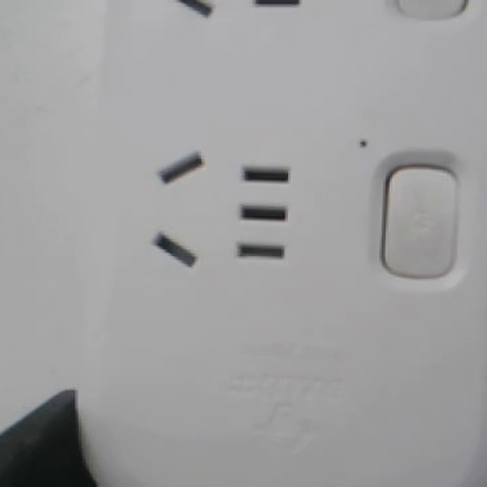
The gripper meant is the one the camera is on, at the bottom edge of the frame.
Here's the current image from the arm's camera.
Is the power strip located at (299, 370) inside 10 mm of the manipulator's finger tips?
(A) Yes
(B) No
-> (B)
